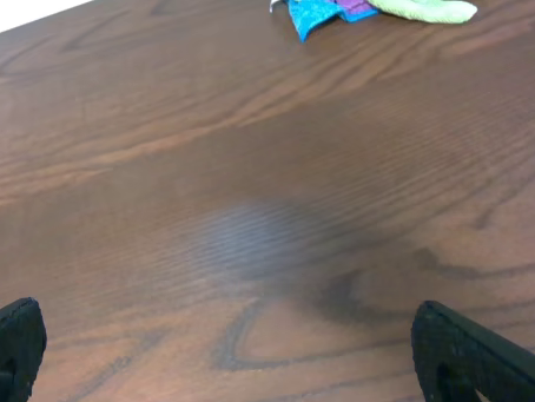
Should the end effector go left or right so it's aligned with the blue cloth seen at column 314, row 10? Right
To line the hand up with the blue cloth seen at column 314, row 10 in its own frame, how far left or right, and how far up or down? Right 0.104 metres and up 0.077 metres
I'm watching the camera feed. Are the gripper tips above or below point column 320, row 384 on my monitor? Above
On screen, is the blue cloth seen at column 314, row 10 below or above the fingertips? Above
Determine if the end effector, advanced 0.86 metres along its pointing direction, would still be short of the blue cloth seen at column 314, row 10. No
